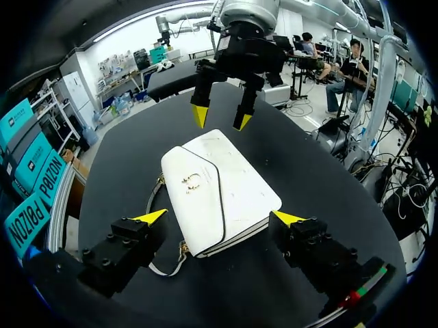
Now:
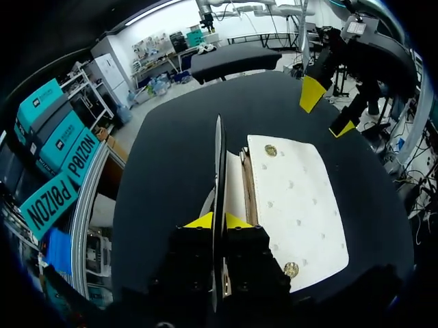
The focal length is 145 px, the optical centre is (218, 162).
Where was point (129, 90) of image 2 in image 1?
[94, 110]
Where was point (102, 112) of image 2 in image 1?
[69, 134]
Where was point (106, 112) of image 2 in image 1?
[72, 134]
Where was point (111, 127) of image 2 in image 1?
[78, 149]
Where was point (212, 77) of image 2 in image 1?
[166, 95]
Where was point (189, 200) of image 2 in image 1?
[132, 206]
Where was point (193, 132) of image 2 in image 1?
[138, 147]
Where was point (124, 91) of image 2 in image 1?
[90, 112]
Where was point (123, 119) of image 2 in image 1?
[89, 141]
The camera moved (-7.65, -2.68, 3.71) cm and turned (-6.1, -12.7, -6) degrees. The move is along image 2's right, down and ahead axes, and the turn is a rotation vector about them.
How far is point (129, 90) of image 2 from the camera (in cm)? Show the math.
In image 1: (94, 110)
Lens distortion: too large to triangulate
Depth by eye ≈ 317.4 cm
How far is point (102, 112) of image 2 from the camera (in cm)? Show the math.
In image 1: (69, 134)
Lens distortion: too large to triangulate
Depth by eye ≈ 226.7 cm
